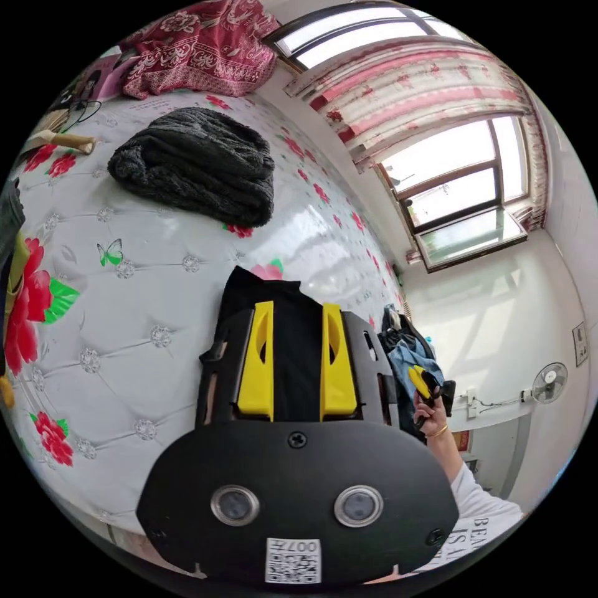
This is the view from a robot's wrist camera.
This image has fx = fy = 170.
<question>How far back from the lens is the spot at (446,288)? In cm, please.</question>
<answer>261.6 cm.</answer>
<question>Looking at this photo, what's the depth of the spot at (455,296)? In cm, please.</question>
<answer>247.3 cm.</answer>
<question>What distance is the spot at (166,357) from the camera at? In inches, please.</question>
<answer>12.2 in.</answer>
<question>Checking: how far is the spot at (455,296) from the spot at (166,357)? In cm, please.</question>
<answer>380.7 cm.</answer>
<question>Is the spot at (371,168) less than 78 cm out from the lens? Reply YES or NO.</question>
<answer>NO.</answer>
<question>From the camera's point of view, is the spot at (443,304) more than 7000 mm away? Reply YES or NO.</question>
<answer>NO.</answer>
